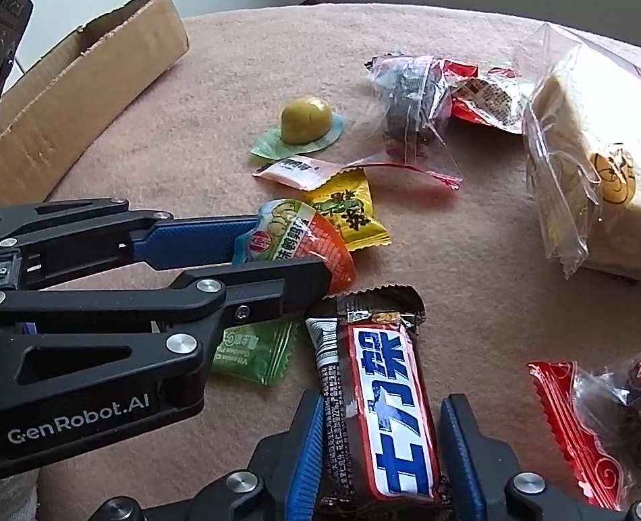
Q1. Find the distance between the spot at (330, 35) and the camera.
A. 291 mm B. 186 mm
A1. A

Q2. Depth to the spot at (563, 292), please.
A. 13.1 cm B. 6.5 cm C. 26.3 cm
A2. A

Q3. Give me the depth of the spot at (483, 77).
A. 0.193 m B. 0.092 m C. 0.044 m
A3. A

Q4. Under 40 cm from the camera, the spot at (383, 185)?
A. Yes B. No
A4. A

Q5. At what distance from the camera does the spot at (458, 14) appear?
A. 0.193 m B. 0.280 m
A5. B

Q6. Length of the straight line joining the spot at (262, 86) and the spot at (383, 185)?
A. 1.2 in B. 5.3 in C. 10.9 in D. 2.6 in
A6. B

